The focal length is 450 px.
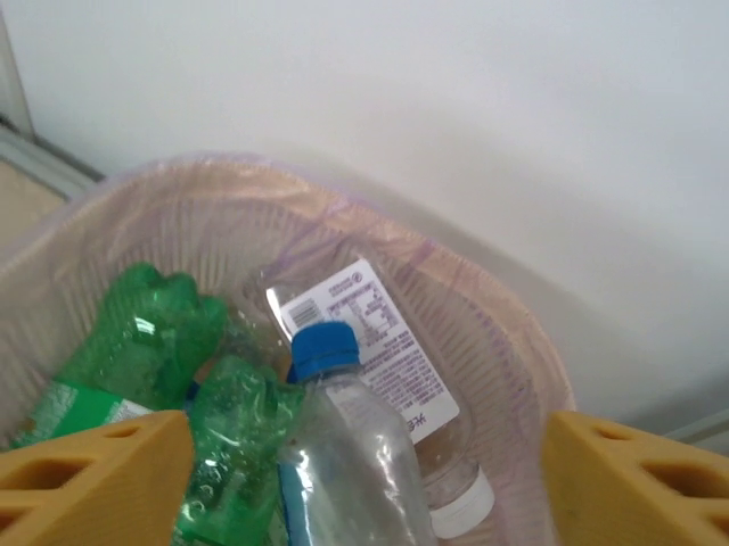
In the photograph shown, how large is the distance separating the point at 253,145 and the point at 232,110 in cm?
4.2

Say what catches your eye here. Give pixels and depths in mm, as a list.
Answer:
- white label (376, 341): 227 mm
- blue cap (326, 348): 202 mm

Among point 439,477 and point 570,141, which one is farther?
point 570,141

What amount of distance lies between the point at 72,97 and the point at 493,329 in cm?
63.6

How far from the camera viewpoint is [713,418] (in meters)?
0.43

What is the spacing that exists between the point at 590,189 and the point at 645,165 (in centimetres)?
4.3

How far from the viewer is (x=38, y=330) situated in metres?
0.19

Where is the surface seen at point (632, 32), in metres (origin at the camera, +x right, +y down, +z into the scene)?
(0.185, -0.163, 0.304)

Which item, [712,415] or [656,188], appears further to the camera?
[712,415]

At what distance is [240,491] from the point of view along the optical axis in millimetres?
202

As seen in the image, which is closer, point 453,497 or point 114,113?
point 453,497

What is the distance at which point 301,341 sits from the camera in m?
0.20

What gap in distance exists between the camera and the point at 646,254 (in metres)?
0.39

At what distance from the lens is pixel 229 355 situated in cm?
24.1

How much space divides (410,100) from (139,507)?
38.8 cm

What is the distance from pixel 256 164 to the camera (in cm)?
24.7

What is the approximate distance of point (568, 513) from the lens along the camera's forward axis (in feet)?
0.27

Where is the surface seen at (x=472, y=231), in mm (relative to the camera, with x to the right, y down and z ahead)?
(113, -40, 459)
